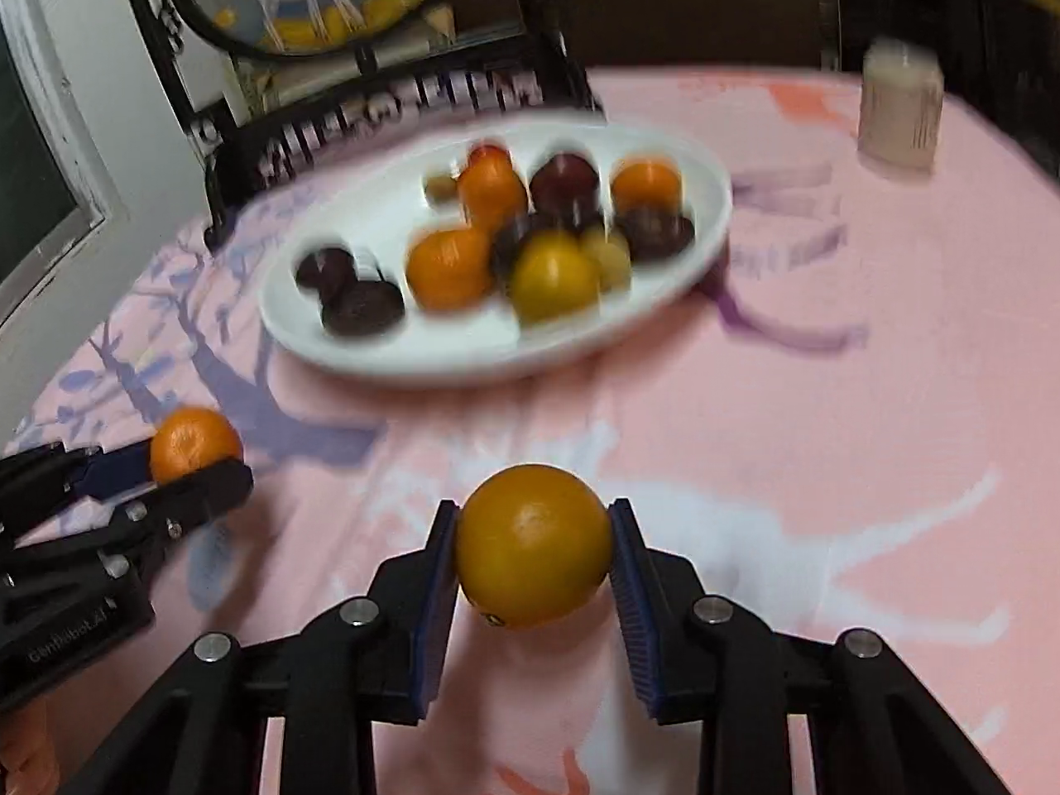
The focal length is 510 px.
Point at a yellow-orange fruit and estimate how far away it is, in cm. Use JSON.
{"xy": [534, 546], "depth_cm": 10.1}
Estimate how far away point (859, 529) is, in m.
0.135
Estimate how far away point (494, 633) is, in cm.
14.1
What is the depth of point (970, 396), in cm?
15.3
